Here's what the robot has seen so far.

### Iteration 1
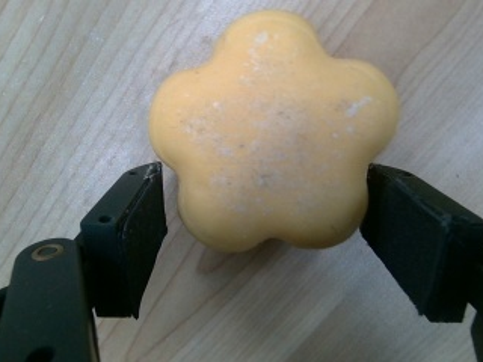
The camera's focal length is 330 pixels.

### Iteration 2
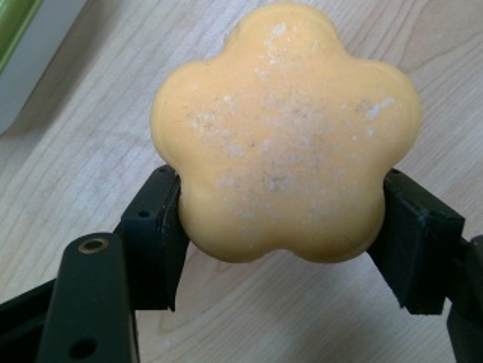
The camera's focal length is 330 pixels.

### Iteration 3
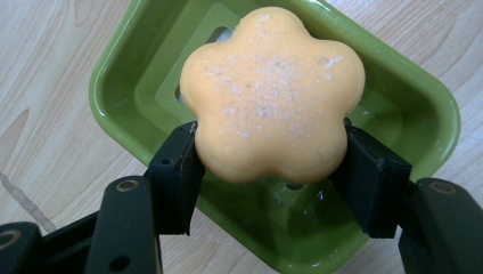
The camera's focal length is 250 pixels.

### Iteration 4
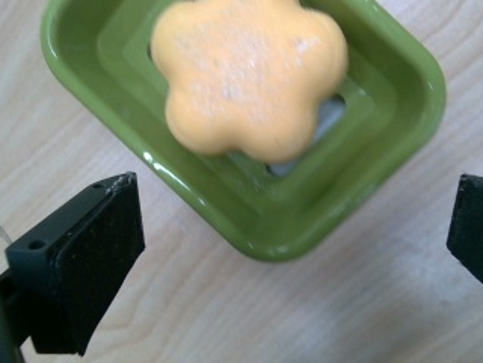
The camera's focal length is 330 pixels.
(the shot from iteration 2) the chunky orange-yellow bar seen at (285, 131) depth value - 7.1 cm.
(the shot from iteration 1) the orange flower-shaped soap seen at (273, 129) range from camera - 7.3 cm.
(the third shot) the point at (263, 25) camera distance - 7.0 cm.
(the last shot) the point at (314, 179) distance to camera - 13.7 cm.
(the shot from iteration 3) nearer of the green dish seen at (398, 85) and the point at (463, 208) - The point at (463, 208).
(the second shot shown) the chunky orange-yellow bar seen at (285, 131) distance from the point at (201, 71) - 2.4 cm.
